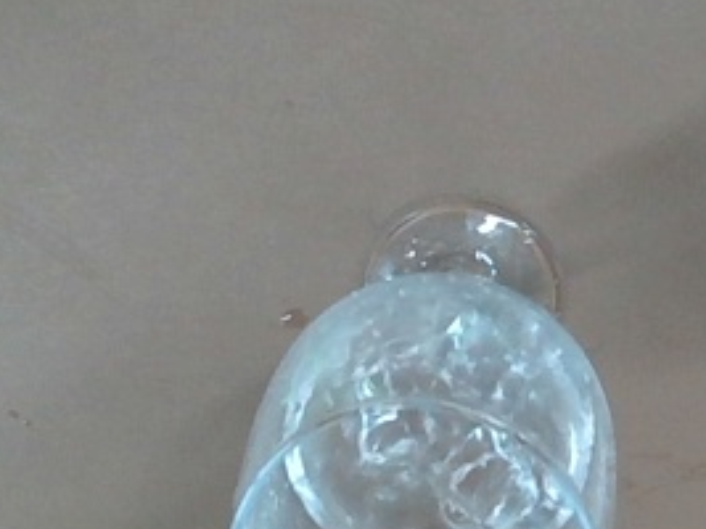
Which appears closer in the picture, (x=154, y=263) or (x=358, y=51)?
(x=358, y=51)

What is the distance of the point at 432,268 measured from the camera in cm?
35.7

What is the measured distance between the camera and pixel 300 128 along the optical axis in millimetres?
357

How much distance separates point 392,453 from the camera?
0.179 metres

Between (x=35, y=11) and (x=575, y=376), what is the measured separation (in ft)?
0.836

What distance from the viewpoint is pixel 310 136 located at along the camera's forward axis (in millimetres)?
357

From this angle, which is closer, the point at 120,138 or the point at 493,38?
the point at 493,38

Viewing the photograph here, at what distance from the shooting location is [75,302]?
15.11 inches

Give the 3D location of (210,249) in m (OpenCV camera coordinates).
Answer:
(-0.049, -0.005, 0.372)

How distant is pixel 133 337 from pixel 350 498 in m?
0.218

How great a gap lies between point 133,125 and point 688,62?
19.1 cm

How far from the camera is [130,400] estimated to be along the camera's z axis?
0.389 m

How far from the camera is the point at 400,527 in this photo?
0.587 ft

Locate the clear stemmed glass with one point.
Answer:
[427, 525]

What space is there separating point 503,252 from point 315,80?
8.7 centimetres

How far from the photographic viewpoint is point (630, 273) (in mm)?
350

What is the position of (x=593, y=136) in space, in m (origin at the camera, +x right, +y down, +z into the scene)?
(0.082, -0.044, 0.342)

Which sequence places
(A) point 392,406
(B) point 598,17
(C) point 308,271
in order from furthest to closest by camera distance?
(C) point 308,271 → (B) point 598,17 → (A) point 392,406
